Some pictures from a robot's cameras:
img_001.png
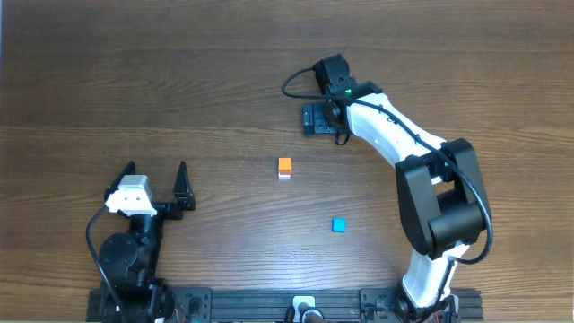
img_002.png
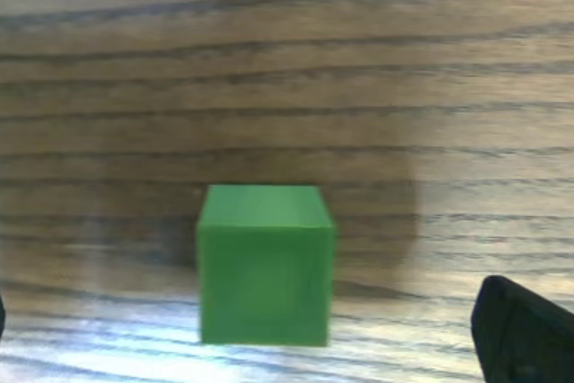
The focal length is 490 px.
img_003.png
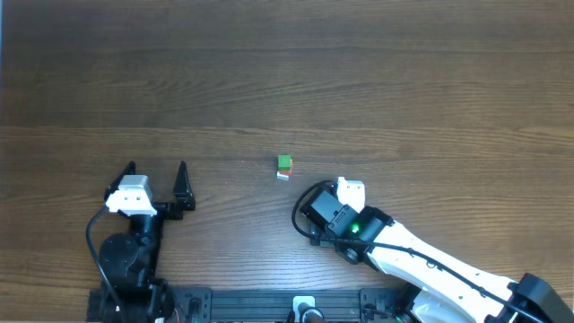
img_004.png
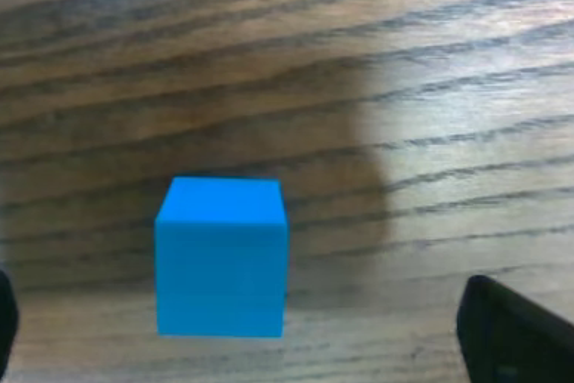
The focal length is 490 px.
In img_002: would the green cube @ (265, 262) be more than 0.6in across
yes
